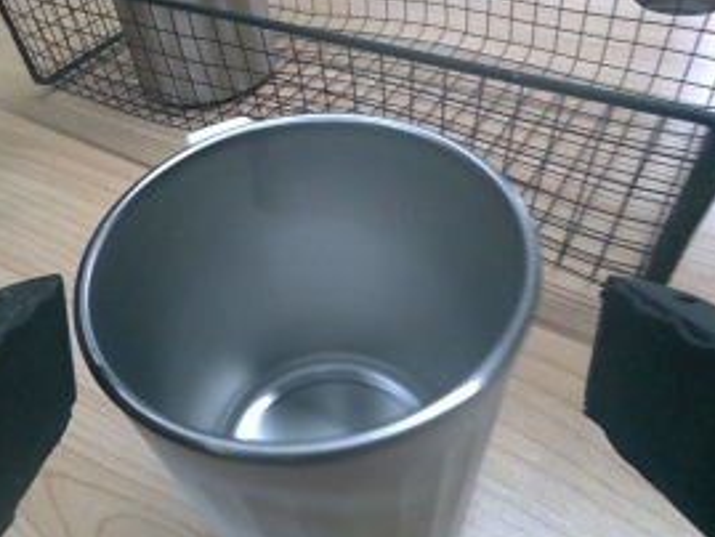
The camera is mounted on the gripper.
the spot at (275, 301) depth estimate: 17 centimetres
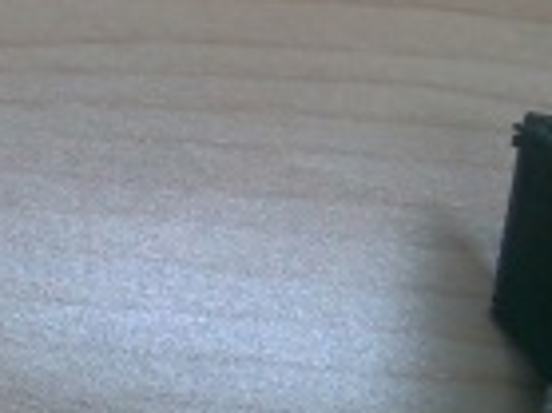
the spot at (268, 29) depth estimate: 12 centimetres
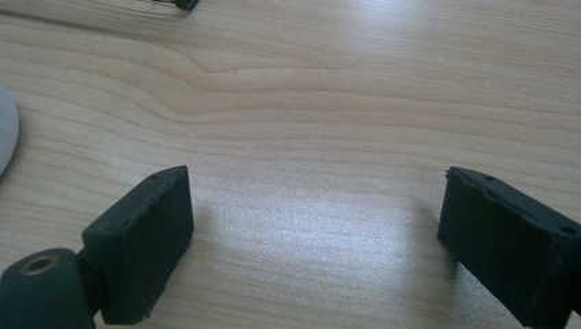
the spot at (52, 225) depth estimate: 10 centimetres
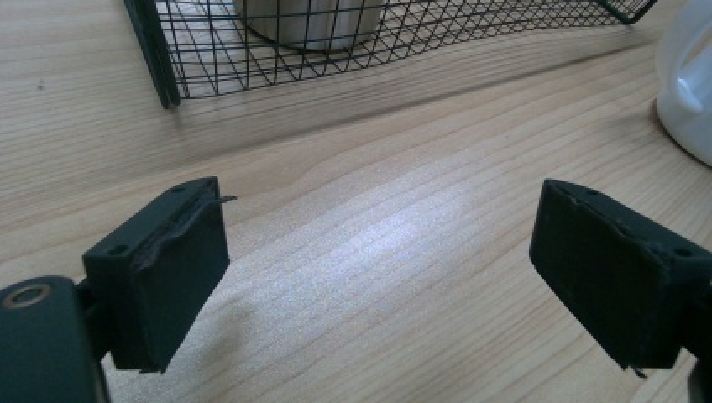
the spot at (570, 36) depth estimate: 27 centimetres
